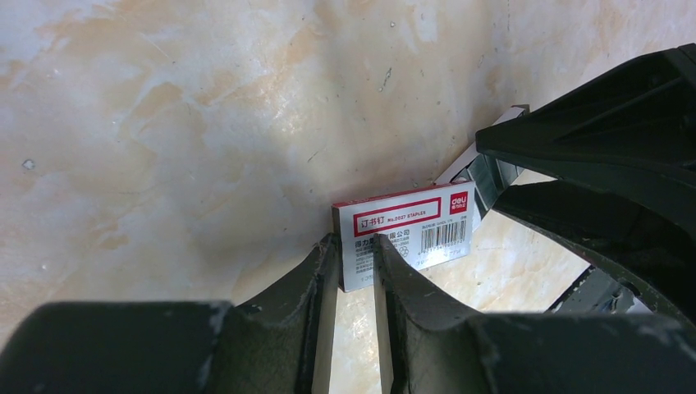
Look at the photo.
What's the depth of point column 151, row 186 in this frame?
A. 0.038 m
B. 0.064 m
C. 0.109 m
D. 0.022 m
C. 0.109 m
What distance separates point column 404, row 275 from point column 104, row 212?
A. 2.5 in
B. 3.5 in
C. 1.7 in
B. 3.5 in
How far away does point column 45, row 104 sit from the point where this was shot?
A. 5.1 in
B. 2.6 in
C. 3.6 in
C. 3.6 in
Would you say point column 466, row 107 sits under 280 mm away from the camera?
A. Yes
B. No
A. Yes
